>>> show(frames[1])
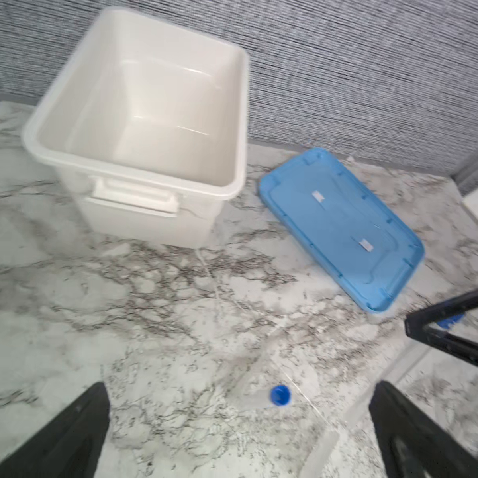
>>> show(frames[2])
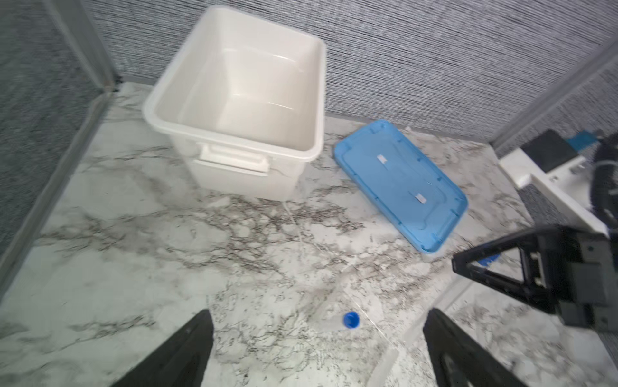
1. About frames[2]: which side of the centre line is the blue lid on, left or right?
right
